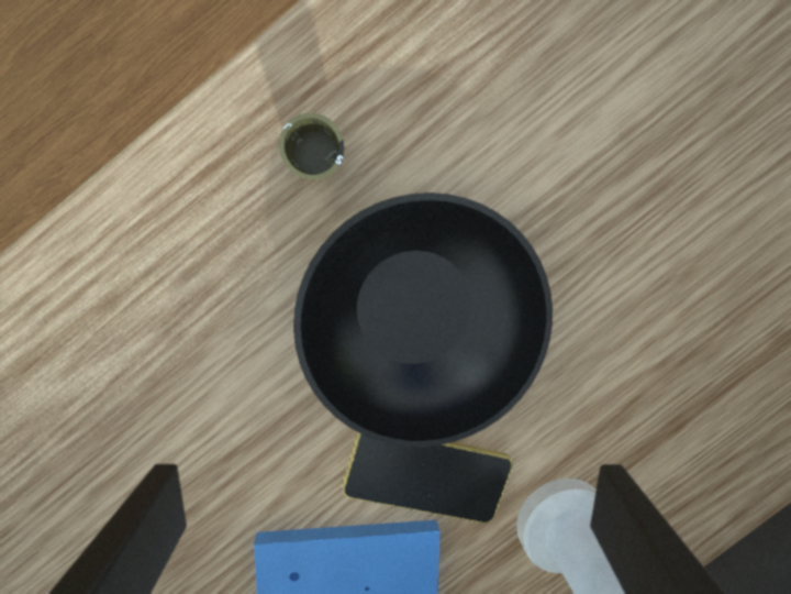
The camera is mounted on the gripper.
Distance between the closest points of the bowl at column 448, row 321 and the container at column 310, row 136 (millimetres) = 31 mm
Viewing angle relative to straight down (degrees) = 14 deg
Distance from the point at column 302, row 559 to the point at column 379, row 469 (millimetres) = 105 mm
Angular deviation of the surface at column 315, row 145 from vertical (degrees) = 90 deg
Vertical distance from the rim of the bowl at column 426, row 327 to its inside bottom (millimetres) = 56 mm
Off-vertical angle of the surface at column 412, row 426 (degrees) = 17 deg
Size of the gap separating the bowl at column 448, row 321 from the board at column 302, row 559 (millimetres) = 115 mm
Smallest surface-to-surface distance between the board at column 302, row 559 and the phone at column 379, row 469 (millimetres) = 10 mm
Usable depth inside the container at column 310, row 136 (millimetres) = 50 mm
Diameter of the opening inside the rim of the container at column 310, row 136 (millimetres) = 36 mm
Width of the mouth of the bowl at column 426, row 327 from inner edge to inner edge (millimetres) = 179 mm
